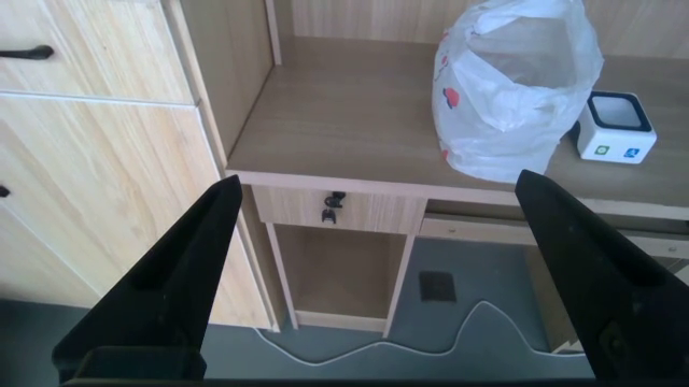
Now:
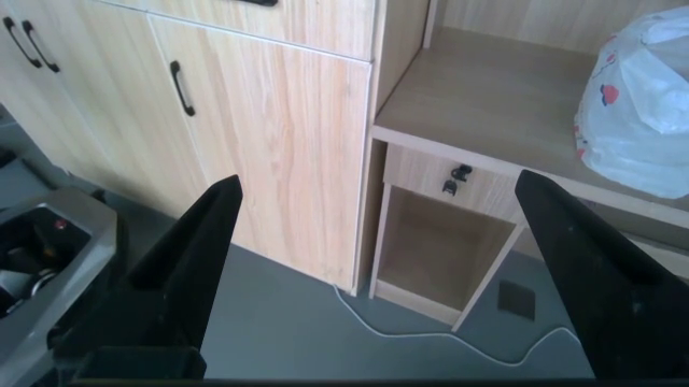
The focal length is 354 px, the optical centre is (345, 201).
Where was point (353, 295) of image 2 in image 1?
[276, 331]
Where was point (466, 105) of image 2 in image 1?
[327, 124]
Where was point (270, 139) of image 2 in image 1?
[118, 203]
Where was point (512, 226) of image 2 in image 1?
[404, 236]
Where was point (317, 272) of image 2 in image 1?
[229, 321]
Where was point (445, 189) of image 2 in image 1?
[324, 218]
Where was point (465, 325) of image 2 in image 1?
[394, 327]
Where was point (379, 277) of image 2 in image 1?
[297, 308]
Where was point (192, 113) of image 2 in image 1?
[5, 193]
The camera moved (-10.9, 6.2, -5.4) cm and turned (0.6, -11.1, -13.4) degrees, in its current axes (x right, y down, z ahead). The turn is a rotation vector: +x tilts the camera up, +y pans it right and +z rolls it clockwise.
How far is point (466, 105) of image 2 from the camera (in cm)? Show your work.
Match in image 1: (327, 124)
Lens distortion: small
Corrected for the turn = (327, 124) rotated by (-0.6, 11.1, 13.4) degrees = (414, 133)
Parallax in x = 414 - 466 = -52 px
Pixels from centre = 414 - 345 = 69 px
Depth = (focal length * move right - pixels from centre * move ahead) / parallax = (354 * (-10.9) - 69 * (-5.4)) / (-52) = (-3858.6 - (-372.6)) / (-52) = -3486 / (-52) = 67.0 cm
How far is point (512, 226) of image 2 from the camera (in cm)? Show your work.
Match in image 1: (404, 236)
Lens distortion: small
Corrected for the turn = (404, 236) rotated by (-0.6, 11.1, 13.4) degrees = (466, 263)
Parallax in x = 466 - 512 = -46 px
Pixels from centre = 466 - 345 = 121 px
Depth = (focal length * move right - pixels from centre * move ahead) / parallax = (354 * (-10.9) - 121 * (-5.4)) / (-46) = (-3858.6 - (-653.4)) / (-46) = -3205.2 / (-46) = 69.7 cm
